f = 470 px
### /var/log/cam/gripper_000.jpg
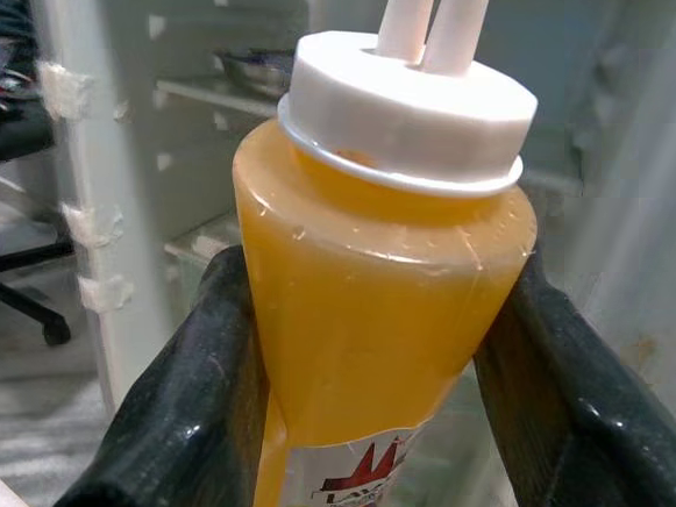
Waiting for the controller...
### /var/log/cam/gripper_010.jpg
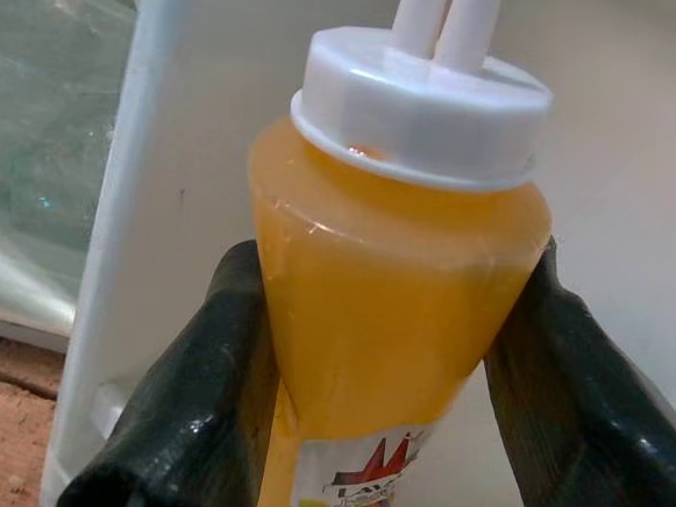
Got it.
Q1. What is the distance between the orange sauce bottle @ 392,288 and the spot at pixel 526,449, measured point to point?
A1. 3.4 centimeters.

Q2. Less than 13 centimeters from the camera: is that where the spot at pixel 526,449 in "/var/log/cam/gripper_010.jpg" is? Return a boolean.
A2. True

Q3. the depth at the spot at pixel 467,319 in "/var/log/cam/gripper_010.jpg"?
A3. 6.7 centimeters.

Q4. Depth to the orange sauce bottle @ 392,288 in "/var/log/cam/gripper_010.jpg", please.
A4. 6.0 centimeters.

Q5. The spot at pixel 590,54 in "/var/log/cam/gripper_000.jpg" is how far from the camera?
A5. 45.0 centimeters.

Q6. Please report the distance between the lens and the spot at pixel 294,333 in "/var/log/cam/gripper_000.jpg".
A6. 6.9 centimeters.

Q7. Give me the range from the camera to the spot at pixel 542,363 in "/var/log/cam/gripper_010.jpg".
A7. 6.5 centimeters.

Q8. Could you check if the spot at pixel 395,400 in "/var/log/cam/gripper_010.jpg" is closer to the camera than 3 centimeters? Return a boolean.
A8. False

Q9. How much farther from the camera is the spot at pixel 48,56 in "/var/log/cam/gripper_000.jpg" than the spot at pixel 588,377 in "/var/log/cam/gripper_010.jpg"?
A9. 30.8 centimeters.

